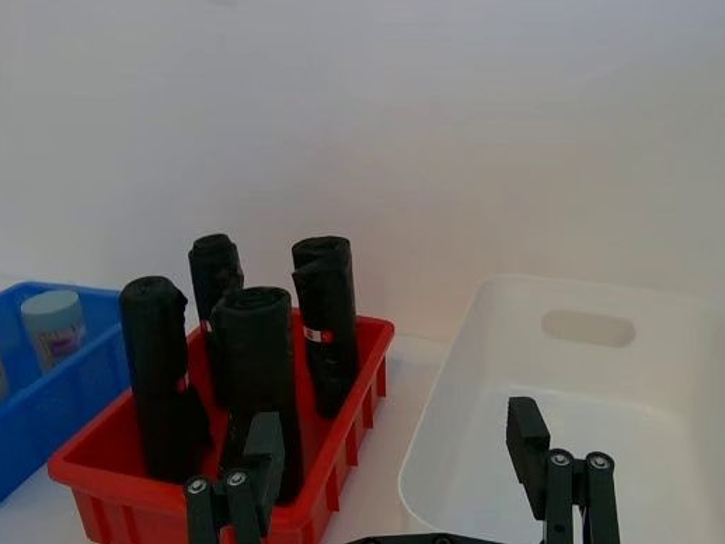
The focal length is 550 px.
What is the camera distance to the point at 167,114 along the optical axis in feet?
1.985

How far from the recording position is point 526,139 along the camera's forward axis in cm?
50.0

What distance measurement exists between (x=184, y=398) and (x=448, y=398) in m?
0.188

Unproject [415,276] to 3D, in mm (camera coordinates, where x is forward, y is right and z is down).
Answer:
(596, 58, 5)

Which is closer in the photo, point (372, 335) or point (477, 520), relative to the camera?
point (477, 520)

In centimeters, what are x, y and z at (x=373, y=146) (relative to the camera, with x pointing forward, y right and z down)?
(54.9, 1.2, -12.6)

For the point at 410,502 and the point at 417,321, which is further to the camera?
the point at 417,321

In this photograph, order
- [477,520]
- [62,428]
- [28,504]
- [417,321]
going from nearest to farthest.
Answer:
[477,520], [28,504], [62,428], [417,321]

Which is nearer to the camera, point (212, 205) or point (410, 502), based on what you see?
point (410, 502)

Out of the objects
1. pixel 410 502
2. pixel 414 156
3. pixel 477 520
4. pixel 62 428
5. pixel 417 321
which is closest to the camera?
pixel 410 502

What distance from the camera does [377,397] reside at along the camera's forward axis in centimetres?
52.1

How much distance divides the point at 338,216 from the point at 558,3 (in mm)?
292

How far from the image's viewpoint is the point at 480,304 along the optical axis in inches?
18.65

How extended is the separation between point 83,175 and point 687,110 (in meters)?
0.655

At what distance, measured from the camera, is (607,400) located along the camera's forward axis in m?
0.491

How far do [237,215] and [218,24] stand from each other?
20.2cm

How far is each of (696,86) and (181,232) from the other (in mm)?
552

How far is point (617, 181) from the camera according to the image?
49.0 centimetres

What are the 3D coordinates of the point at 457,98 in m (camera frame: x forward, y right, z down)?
(0.504, 0.089, -0.161)

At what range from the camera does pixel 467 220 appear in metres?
0.550

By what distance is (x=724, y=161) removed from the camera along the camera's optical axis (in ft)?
1.497

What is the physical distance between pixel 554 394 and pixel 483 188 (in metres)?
0.205

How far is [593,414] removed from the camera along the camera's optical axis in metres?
0.480
